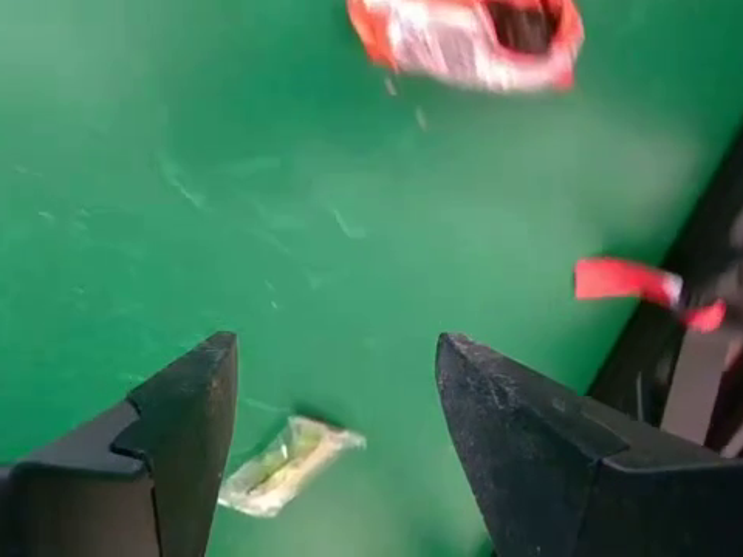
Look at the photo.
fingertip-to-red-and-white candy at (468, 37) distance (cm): 9.8
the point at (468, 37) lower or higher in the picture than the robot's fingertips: higher
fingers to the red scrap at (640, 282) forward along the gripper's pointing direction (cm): 8.5
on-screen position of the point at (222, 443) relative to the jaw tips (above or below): below
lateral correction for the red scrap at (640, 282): right
